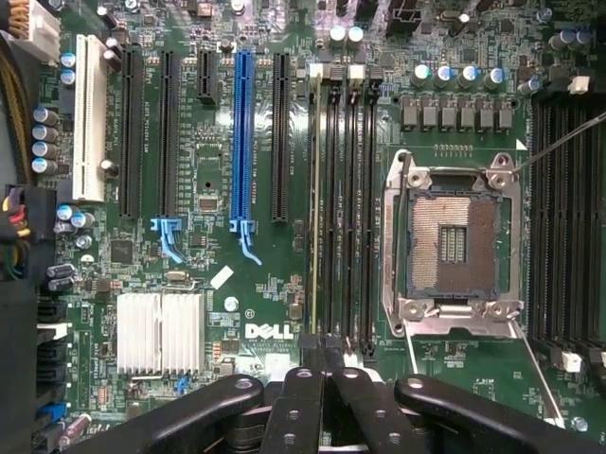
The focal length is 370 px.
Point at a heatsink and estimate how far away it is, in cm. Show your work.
Position in the image: (161, 326)
Edges: (117, 333), (203, 333)
Size in the image = 203 − 117 = 86 px
Physical size ≈ 4.5 cm
Distance from the camera = focal length × physical size ÷ size in the image = 370 × 4.5 ÷ 86 = 19.4 cm
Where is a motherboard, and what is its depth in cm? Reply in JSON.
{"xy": [276, 172], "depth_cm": 20.4}
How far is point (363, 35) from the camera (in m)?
0.207
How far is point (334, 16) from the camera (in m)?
0.207
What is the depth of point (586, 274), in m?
0.206
